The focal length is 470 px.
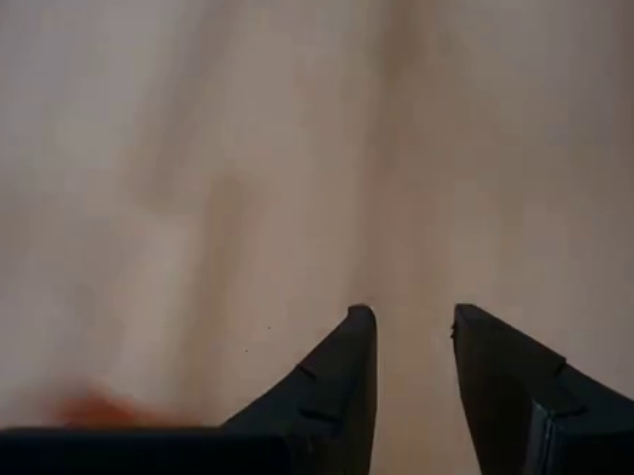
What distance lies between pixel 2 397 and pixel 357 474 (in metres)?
0.275

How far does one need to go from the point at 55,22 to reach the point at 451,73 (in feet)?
1.121

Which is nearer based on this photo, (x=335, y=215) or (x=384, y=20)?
(x=335, y=215)

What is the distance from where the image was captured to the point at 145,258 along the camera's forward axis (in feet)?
0.915

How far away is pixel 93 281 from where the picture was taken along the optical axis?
0.285 m

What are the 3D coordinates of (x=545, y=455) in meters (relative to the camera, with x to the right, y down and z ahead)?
(0.030, 0.029, 0.057)

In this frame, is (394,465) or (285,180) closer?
(394,465)

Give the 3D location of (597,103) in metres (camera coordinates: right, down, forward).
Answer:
(0.141, -0.068, 0.219)

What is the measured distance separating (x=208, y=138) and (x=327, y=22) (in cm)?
10.8

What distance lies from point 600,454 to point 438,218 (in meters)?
0.186

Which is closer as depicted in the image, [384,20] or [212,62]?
[384,20]

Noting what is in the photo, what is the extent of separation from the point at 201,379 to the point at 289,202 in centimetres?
10.3

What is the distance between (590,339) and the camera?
0.181m

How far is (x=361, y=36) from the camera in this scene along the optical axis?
290mm

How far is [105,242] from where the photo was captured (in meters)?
0.294

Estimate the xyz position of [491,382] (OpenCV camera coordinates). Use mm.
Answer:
(30, 25, 76)

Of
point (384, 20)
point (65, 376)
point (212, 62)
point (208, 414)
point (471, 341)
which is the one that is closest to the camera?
point (471, 341)

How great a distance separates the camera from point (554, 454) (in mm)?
55

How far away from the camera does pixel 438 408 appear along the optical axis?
192 mm

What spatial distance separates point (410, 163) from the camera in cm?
24.3

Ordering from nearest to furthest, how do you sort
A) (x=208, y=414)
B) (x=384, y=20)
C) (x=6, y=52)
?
(x=208, y=414), (x=384, y=20), (x=6, y=52)

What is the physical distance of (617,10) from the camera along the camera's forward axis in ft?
0.773

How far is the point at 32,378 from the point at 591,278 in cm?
29.7
